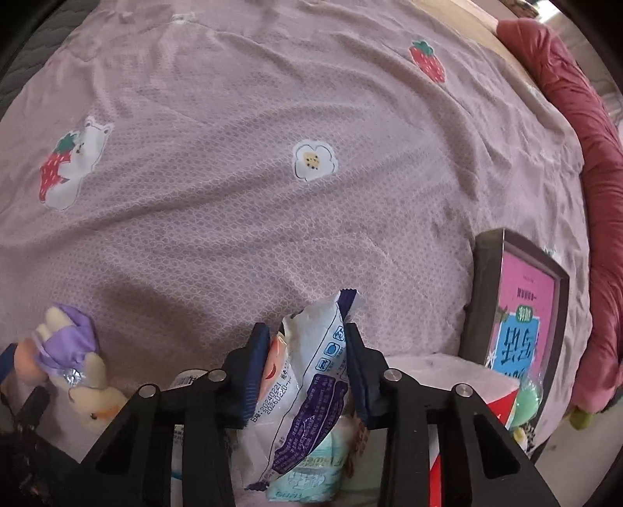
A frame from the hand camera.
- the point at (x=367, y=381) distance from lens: 3.0 inches
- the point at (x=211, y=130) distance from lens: 5.5 inches
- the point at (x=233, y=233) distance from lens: 5.5 inches
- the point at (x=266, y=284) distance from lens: 5.7 inches
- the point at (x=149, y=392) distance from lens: 2.4 inches
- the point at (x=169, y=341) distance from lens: 5.1 inches
